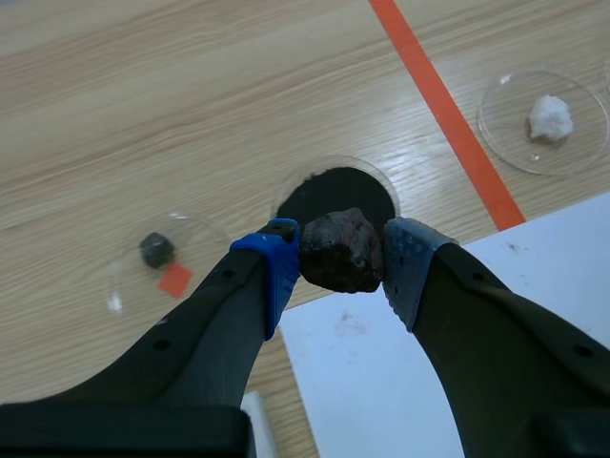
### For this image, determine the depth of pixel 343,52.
31.6cm

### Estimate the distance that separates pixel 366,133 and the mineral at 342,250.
18.3cm

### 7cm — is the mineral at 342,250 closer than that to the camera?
no

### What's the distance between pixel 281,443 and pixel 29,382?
17.4cm

